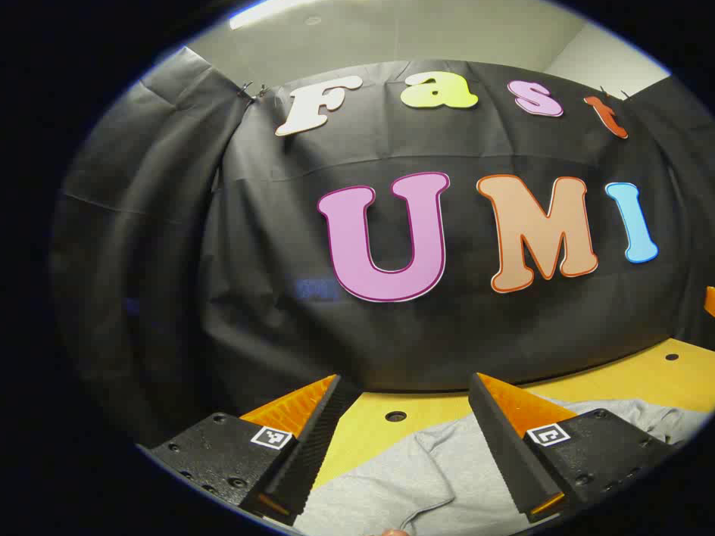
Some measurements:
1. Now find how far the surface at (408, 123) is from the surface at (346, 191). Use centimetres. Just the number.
30.1
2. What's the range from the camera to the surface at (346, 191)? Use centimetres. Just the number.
59.6
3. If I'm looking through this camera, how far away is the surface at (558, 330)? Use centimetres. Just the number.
42.0
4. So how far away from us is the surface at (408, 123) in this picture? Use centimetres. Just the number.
57.2
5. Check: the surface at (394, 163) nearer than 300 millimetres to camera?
No
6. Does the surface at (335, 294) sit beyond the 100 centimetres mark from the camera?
No
